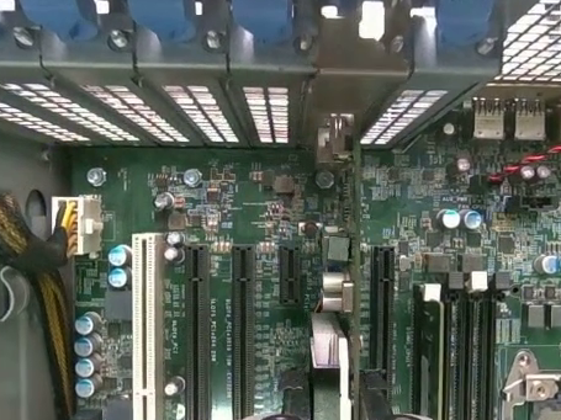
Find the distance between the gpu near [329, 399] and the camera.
About 13 centimeters
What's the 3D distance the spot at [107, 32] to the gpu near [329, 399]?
About 11 centimeters
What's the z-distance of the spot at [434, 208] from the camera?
About 22 centimeters
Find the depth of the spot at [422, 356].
About 20 centimeters
